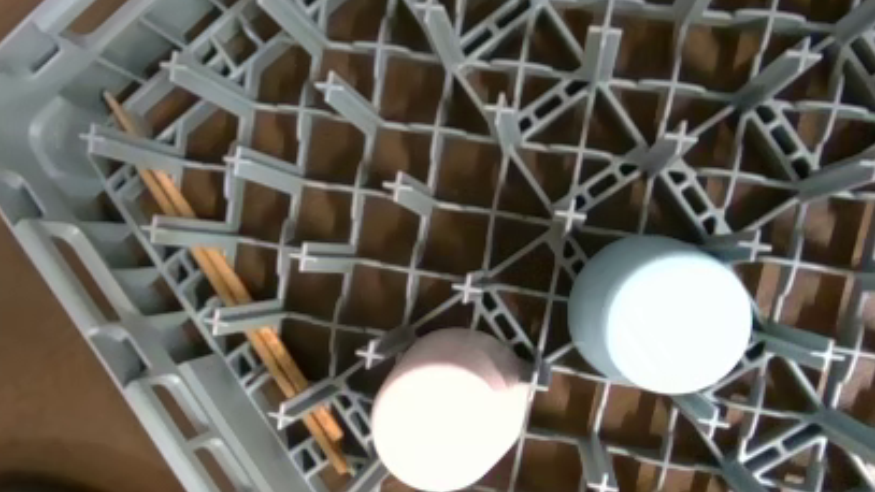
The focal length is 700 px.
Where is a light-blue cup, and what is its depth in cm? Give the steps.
Position in the image: (661, 308)
Edges: (640, 385), (681, 243)
Size in pixels = sqrt((681 - 640)^2 + (385 - 243)^2) = 148 px
Real size ≈ 5.9 cm
Distance from the camera = focal length * real size / size in pixels = 700 * 5.9 / 148 = 27.9 cm
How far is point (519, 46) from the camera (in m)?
0.370
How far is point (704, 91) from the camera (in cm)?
34.9
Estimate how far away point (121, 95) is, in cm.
41.1
